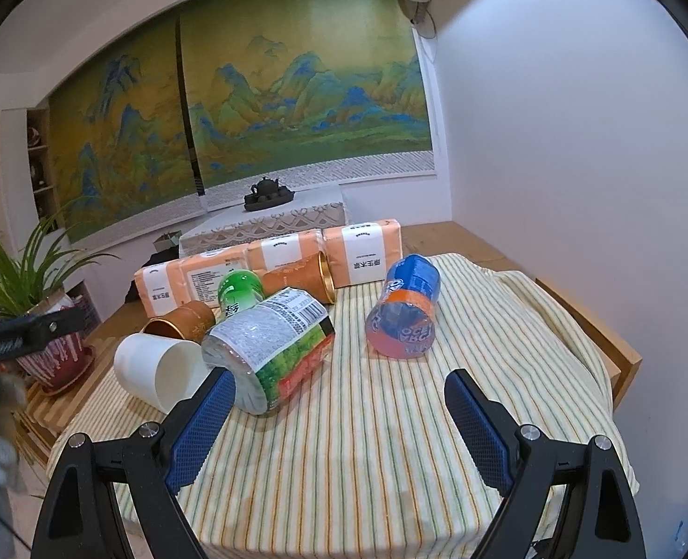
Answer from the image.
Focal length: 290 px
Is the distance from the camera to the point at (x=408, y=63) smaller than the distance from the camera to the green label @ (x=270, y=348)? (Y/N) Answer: N.
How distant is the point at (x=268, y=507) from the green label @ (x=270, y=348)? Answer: Straight line: 12 cm.
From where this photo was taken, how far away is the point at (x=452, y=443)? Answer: About 18 cm.
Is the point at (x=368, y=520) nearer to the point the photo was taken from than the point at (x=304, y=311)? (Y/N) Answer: Y.
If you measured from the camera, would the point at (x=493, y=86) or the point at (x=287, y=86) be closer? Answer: Should be the point at (x=493, y=86).
